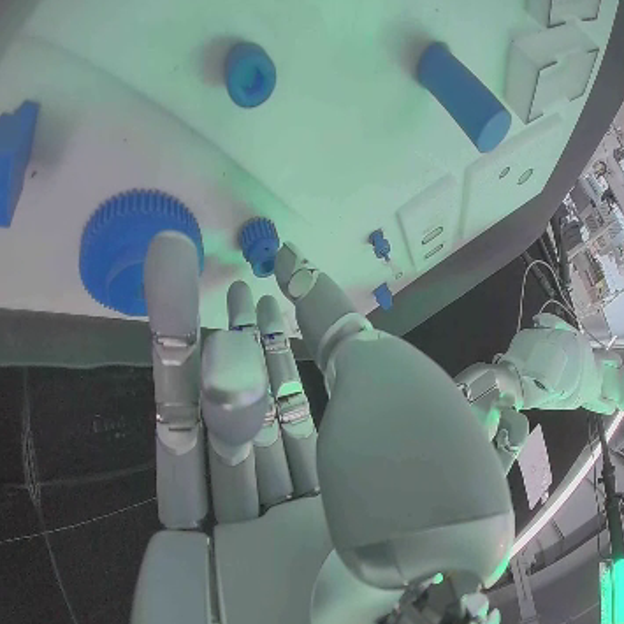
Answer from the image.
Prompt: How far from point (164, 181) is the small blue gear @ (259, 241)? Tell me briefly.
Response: About 5.3 centimeters apart.

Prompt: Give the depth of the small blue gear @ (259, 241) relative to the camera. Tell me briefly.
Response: Roughly 12.4 centimeters from the viewpoint.

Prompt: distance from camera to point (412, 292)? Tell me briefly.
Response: Depth: 36.5 centimeters.

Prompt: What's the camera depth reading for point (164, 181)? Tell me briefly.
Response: Approximately 8.5 centimeters.

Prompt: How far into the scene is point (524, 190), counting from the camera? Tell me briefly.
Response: 20.2 centimeters or so.

